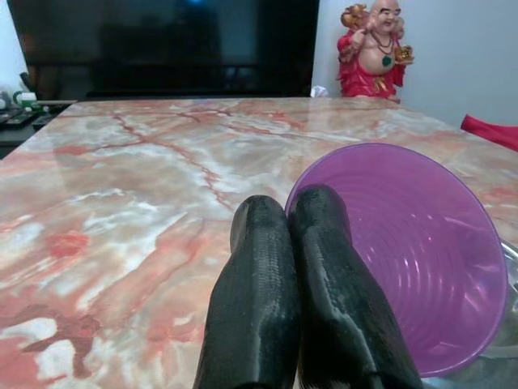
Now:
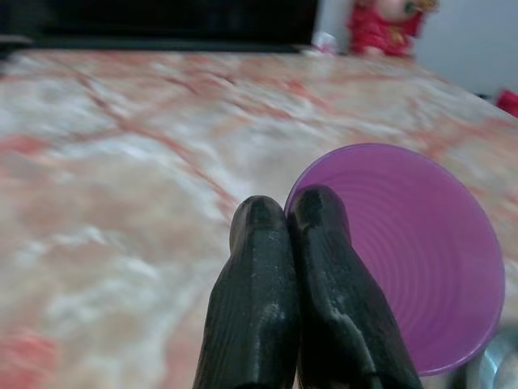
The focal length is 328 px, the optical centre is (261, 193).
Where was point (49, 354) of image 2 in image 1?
[86, 240]
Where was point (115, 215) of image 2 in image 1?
[132, 183]
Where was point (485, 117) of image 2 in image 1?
[435, 131]
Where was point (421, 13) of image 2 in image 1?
[398, 65]
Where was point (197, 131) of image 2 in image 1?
[196, 142]
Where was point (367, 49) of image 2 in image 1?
[355, 96]
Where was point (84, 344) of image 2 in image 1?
[107, 236]
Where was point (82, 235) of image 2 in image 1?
[109, 192]
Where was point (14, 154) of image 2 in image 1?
[66, 155]
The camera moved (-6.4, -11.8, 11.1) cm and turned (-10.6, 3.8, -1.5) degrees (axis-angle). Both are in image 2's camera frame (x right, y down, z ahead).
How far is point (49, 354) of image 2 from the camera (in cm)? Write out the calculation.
Match in image 1: (86, 240)
Lens distortion: small
Without the rotation = (86, 240) rotated by (10.6, -3.8, 1.5) degrees = (58, 175)
Parallax in y = 175 - 354 = -179 px
Pixels from centre = 175 - 193 = -18 px
Depth = (focal length * move down - pixels from centre * move ahead) / parallax = (328 * (-11.8) - (-18) * 11.1) / (-179) = (-3870.4 - (-199.8)) / (-179) = -3670.6 / (-179) = 20.5 cm
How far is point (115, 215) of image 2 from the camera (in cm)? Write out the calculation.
Match in image 1: (132, 183)
Lens distortion: small
Without the rotation = (132, 183) rotated by (10.6, -3.8, 1.5) degrees = (104, 116)
Parallax in y = 116 - 215 = -99 px
Pixels from centre = 116 - 193 = -77 px
Depth = (focal length * move down - pixels from centre * move ahead) / parallax = (328 * (-11.8) - (-77) * 11.1) / (-99) = (-3870.4 - (-854.7)) / (-99) = -3015.7 / (-99) = 30.5 cm
